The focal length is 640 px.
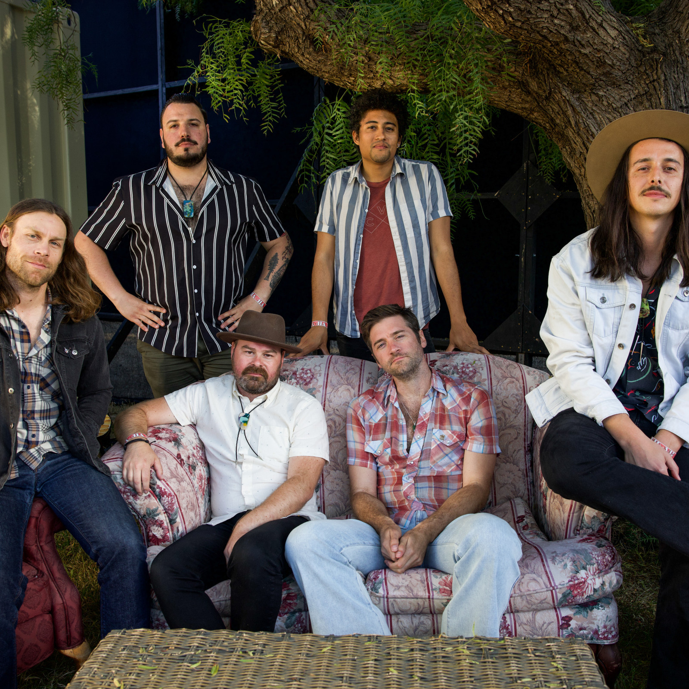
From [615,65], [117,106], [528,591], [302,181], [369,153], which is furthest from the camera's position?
[117,106]

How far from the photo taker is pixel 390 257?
303 centimetres

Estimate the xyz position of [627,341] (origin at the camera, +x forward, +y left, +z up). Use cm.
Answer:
(209, -92, 1)

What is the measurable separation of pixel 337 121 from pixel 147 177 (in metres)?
0.98

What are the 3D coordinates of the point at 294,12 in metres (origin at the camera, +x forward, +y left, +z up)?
(2.78, 0.22, 1.44)

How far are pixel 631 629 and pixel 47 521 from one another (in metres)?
2.18

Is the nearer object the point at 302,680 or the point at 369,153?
the point at 302,680

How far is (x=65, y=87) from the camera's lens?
14.1 feet

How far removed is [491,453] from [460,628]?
663 mm

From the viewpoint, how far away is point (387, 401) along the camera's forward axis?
2.47 metres

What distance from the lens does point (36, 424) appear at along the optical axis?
2.24 m

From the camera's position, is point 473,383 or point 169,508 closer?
point 169,508

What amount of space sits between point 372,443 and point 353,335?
80 cm

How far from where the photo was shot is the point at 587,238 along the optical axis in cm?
222

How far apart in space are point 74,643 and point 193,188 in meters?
2.01

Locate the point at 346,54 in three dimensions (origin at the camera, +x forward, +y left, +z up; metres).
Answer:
(2.73, -0.01, 1.24)

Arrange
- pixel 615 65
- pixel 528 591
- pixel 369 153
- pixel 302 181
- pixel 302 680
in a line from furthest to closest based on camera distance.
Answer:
pixel 302 181 → pixel 369 153 → pixel 615 65 → pixel 528 591 → pixel 302 680

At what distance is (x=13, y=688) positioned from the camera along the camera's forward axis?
6.23 ft

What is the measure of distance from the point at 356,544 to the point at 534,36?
6.07 feet

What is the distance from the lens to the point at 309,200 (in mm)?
4391

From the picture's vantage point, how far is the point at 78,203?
16.9 feet

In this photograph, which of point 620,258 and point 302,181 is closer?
point 620,258

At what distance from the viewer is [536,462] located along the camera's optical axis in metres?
2.48
